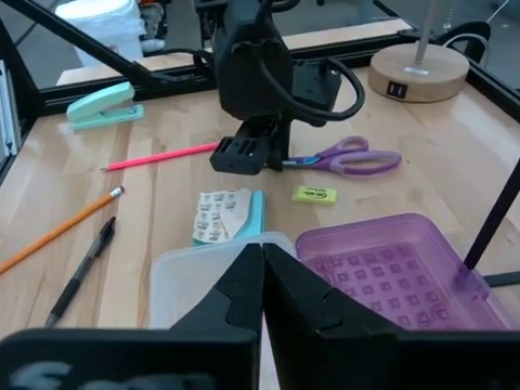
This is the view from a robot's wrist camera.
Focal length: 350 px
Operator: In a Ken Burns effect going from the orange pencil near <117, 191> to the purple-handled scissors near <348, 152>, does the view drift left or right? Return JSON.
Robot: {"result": "right"}
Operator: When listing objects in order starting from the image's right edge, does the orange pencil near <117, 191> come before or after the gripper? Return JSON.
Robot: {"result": "after"}
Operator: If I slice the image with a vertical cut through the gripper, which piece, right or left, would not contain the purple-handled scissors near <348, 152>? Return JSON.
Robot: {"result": "left"}
